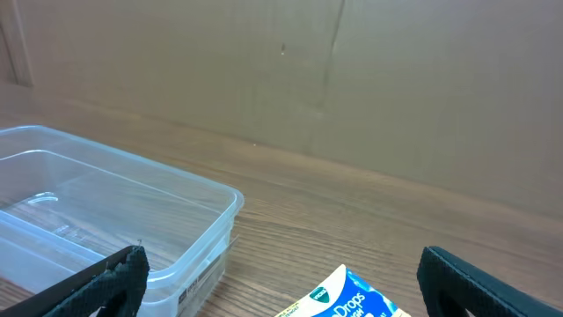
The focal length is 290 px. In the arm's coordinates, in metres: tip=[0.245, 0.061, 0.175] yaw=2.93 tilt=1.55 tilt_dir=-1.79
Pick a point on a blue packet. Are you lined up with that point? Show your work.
Blue packet: pixel (353, 298)
Where the gripper would land, going straight down: below the picture
Error right in the picture ≈ 0.094 m
Error up in the picture ≈ 0.119 m
Picture right, in the arm's axes = (cos(yaw), sin(yaw)) = (cos(2.93), sin(2.93)) = (-0.978, 0.210)
Picture up, in the arm's axes = (-sin(yaw), cos(yaw)) = (-0.210, -0.978)
Move = error right · picture right + error up · picture up = 0.094 · (-0.978, 0.210) + 0.119 · (-0.210, -0.978) = (-0.117, -0.097) m
Goal = tip + move = (0.245, 0.061) + (-0.117, -0.097) = (0.128, -0.036) m
Distance to move = √((-0.117)² + (-0.097)²) = 0.152 m
Lined up (within 0.02 m)? 0.152 ≥ 0.02, so no
